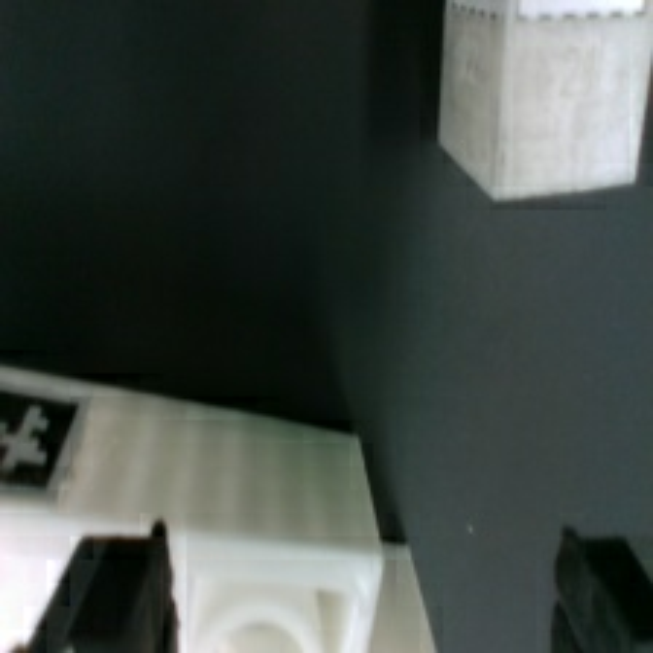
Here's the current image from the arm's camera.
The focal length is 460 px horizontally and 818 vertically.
**Which is at less depth: the spot at column 126, row 45 or the spot at column 567, row 555?**
The spot at column 567, row 555.

**how far away is the spot at column 409, row 176 from the camera in this shot
No need to be exact.**
About 12 cm.

**Depth to the spot at column 567, row 208, please. No need to be exact.**
About 13 cm.

**Estimate, in the real 3D scene, the distance from the spot at column 567, row 208 to the spot at column 567, row 555. No need to be exact.**
About 7 cm.

**Could you tell me how far apart the spot at column 182, row 482 and the spot at column 409, row 176 really are? No need to be exact.**
About 7 cm.

